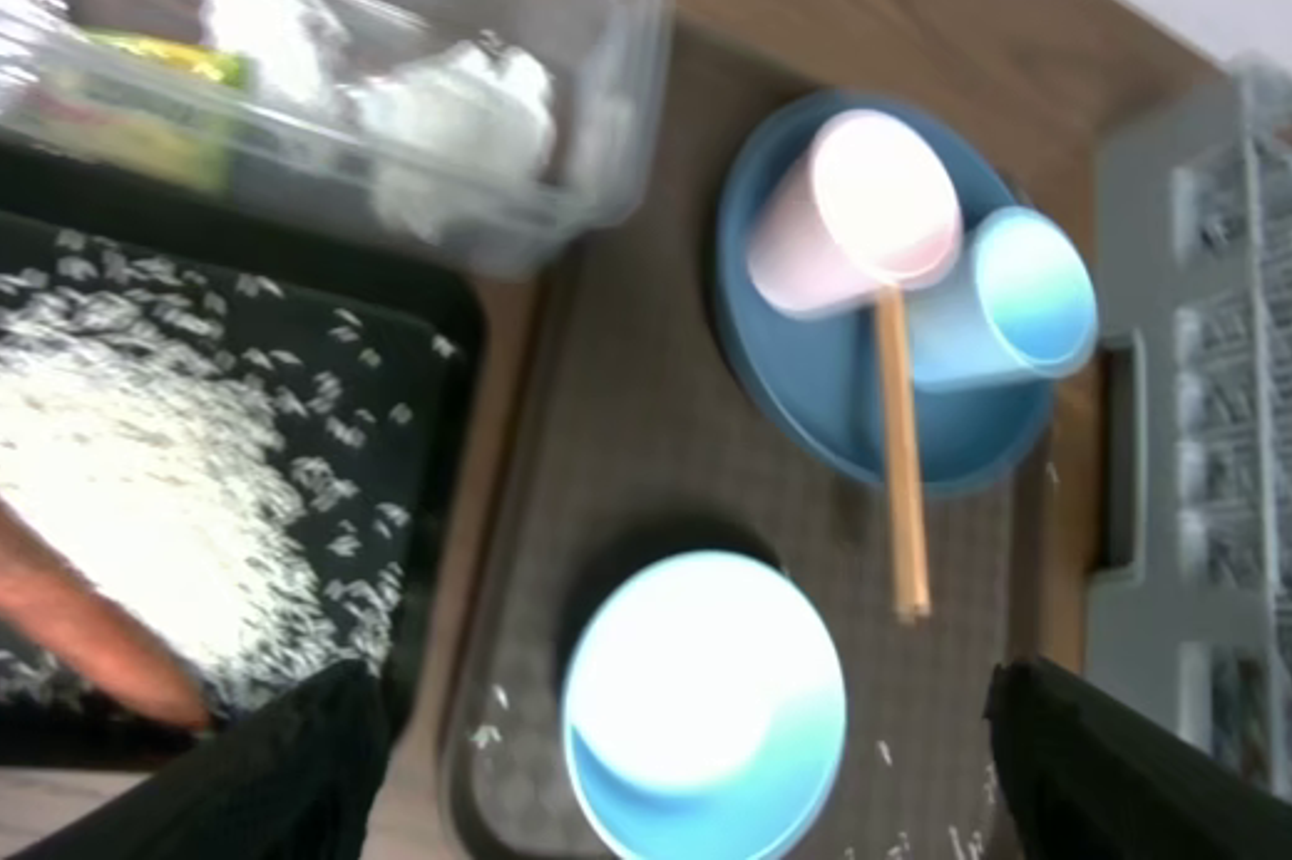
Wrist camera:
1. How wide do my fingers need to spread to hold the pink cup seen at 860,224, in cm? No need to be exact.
Around 9 centimetres.
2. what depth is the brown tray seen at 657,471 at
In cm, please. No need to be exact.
Around 37 centimetres.
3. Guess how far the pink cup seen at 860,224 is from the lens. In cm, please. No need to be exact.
Around 35 centimetres.
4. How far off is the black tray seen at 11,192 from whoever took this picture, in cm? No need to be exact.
Around 29 centimetres.
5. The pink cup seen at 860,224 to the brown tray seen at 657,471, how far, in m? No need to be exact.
Around 0.14 metres.
